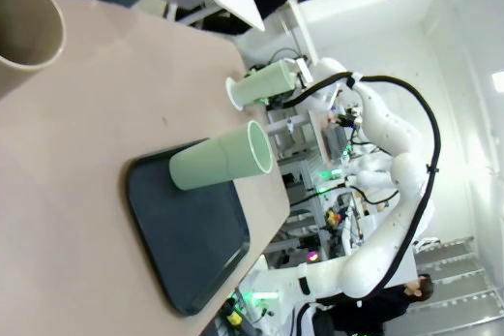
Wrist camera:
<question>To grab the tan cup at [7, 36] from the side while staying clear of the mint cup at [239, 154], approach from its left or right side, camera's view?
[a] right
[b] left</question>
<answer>b</answer>
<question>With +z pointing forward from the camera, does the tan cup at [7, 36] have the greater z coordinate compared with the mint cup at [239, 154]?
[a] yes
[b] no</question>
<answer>b</answer>
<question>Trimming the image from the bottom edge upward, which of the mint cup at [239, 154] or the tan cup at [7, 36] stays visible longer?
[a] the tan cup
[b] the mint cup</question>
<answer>a</answer>
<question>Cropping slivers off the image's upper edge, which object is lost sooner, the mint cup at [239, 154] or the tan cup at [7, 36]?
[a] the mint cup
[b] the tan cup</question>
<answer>b</answer>
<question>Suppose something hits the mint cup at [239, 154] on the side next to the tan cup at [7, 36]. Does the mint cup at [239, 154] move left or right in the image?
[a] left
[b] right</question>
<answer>b</answer>
